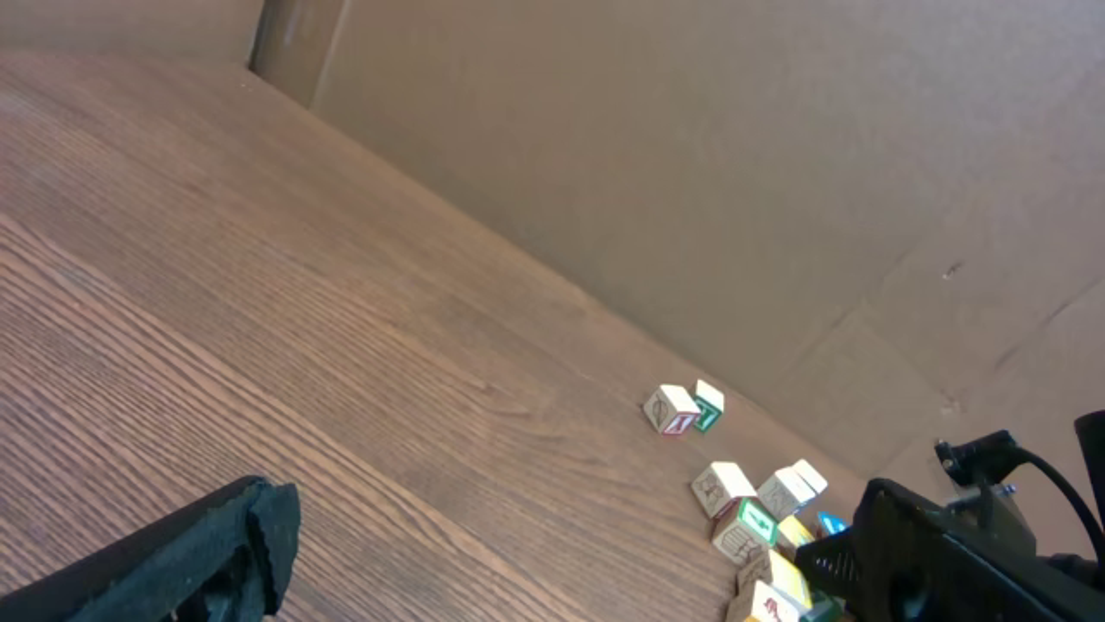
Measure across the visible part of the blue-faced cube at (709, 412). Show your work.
Actual size ≈ 4.1 cm
Edge pixels: (709, 384), (709, 429)
Size in pixels = 429 - 384 = 45 px
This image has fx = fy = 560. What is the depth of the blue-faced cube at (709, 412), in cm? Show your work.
Depth = focal length × actual size / size in pixels = 560 × 4.1 / 45 = 51.0 cm
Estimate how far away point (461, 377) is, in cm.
40.0
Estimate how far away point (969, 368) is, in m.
0.557
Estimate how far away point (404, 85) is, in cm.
65.0
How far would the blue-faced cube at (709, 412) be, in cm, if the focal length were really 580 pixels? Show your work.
Depth = focal length × actual size / size in pixels = 580 × 4.1 / 45 = 52.8 cm
